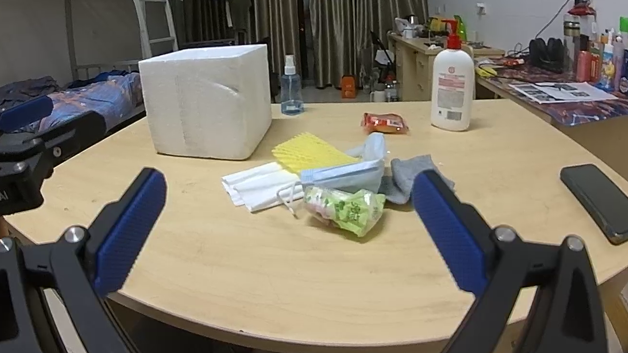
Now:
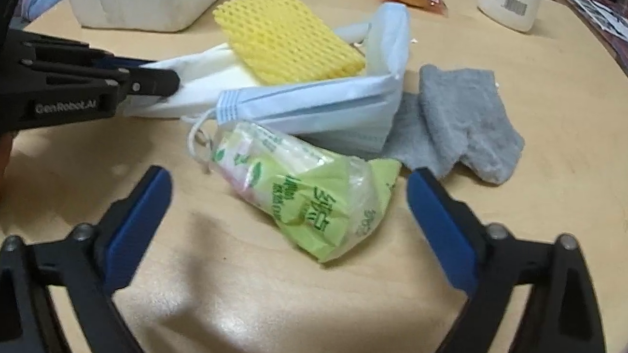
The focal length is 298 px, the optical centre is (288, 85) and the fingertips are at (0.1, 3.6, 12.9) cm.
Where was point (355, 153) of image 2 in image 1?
[366, 189]
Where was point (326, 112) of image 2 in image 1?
[352, 175]
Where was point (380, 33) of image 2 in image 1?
[371, 146]
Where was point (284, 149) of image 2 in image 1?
[335, 193]
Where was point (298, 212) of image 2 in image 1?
[346, 214]
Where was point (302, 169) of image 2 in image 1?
[345, 198]
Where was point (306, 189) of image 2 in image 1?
[348, 203]
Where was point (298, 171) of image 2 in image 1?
[343, 198]
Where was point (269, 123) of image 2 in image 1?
[328, 182]
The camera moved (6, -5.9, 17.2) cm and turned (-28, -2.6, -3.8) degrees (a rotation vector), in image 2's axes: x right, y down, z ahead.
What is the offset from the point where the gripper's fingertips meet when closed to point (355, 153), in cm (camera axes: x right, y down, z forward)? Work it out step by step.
In image 1: (366, 189)
Lens distortion: too large to triangulate
Estimated depth ≈ 15.1 cm
Right of the camera ≈ 3.5 cm
Down from the camera ≈ 3.6 cm
From the fingertips = (right, down, depth) − fingertips = (3.5, 3.6, 15.1) − (0.1, 3.6, 12.9) = (3.4, 0.0, 2.2) cm
Between the fingers? no
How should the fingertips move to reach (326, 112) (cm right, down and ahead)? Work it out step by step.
In image 1: (352, 175)
Lens distortion: too large to triangulate
Estimated depth ≈ 12.7 cm
Right of the camera = (x − centre x) × depth ÷ focal length = (326 − 288) × 12.7 ÷ 298 = 1.6 cm
Down from the camera = (y − centre y) × depth ÷ focal length = (112 − 85) × 12.7 ÷ 298 = 1.2 cm
From the fingertips = (right, down, depth) − fingertips = (1.6, 1.2, 12.7) − (0.1, 3.6, 12.9) = (1.5, -2.4, -0.2) cm
Between the fingers? no
